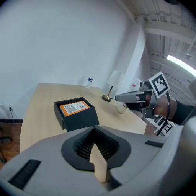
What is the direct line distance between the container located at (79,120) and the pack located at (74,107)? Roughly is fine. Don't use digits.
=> Eight centimetres
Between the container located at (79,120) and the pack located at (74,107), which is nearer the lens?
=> The container
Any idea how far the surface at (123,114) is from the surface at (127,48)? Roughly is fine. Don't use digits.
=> One hundred thirty centimetres
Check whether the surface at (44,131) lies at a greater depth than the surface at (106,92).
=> No
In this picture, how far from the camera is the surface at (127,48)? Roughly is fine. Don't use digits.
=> Ninety-two centimetres
